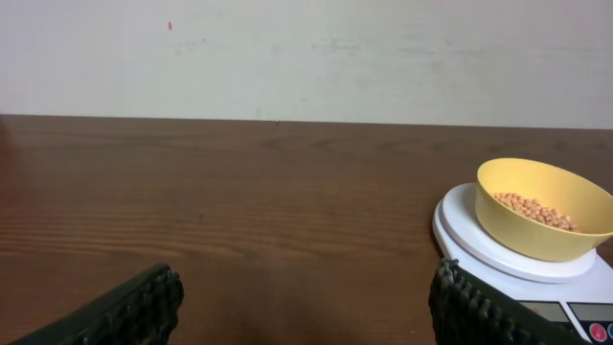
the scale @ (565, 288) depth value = 27.3 centimetres
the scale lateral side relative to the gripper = right
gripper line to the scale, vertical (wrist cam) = down by 14.0 centimetres
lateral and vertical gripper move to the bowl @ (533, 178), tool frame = right by 24.7 centimetres and down by 8.4 centimetres
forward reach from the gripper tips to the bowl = 23.3 centimetres
